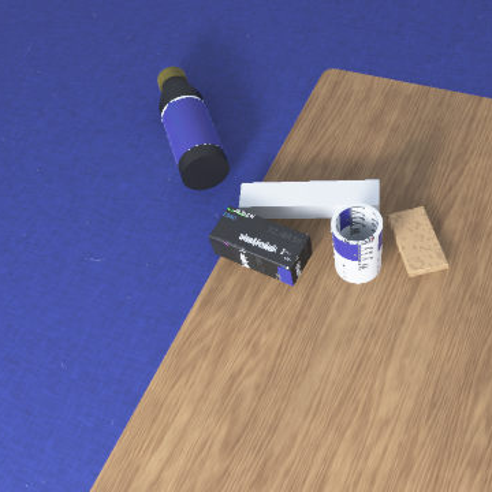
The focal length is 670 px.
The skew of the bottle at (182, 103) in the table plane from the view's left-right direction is 73 deg.
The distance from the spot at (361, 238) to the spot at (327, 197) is 5.0 cm.
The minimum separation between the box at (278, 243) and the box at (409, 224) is 7.0 cm.
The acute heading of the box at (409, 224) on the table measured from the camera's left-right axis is 79 deg.
